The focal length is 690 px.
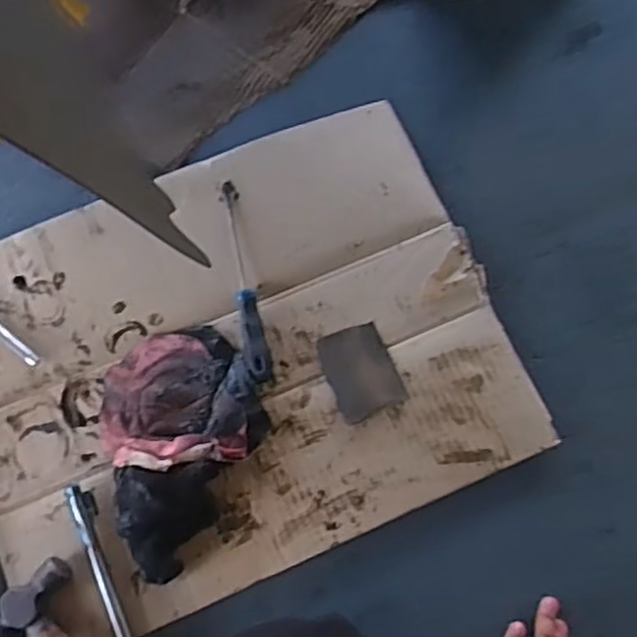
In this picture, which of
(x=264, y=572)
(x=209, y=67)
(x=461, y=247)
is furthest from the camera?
(x=209, y=67)

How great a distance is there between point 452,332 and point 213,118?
14.58 inches

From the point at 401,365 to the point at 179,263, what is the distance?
25.8cm

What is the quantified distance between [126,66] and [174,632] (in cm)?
60.9

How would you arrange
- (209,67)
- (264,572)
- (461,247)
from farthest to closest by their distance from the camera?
(209,67) > (461,247) > (264,572)

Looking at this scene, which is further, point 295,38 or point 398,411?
point 295,38

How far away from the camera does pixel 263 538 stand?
2.244 feet

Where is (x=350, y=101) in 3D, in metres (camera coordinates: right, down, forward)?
(0.040, -0.250, 0.823)

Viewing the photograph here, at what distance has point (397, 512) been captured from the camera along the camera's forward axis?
0.684 meters

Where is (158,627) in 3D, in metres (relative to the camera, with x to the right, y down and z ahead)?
(-0.156, 0.306, 0.663)

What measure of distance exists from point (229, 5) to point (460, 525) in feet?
2.162

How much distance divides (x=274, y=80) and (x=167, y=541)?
1.748 feet

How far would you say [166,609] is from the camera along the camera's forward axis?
66.8cm

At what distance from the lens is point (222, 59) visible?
83.7 centimetres

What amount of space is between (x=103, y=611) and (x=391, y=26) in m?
0.720

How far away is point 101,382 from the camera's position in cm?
72.9

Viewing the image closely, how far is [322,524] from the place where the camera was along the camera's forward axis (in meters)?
0.685

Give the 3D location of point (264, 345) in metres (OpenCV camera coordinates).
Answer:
(-0.054, 0.030, 0.713)

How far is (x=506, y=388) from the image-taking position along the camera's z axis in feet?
2.346

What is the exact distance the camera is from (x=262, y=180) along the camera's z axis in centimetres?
76.7

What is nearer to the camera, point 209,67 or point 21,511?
point 21,511

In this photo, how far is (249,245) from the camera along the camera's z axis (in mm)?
758

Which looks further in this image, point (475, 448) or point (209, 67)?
point (209, 67)
